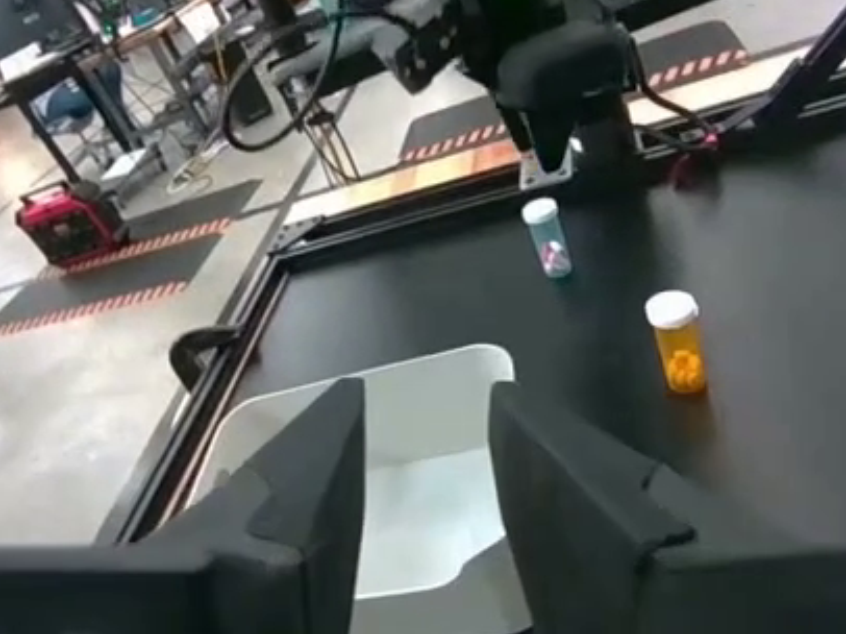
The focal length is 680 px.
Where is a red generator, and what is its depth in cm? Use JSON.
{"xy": [67, 217], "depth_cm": 352.8}
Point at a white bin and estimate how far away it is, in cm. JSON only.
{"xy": [438, 584], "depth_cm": 31.1}
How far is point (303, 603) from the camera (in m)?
0.056
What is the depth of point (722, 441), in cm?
38.1
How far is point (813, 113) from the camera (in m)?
0.567
